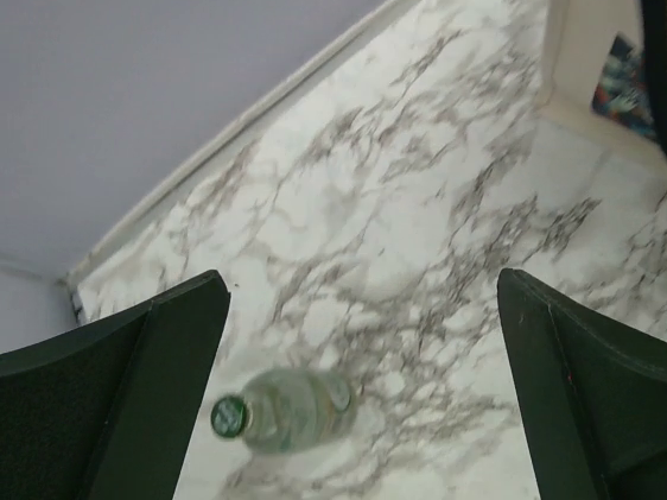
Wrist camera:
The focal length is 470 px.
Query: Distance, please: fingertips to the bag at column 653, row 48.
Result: Approximately 218mm
